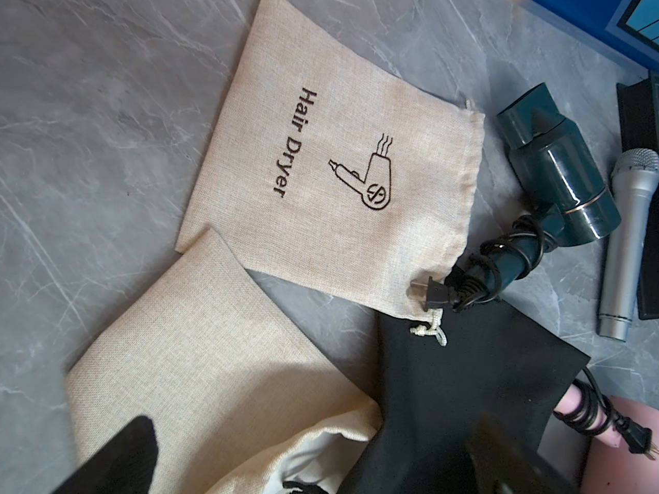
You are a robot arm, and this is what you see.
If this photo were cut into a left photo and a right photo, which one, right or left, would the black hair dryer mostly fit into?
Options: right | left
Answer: right
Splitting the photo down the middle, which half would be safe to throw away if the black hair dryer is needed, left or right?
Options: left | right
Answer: left
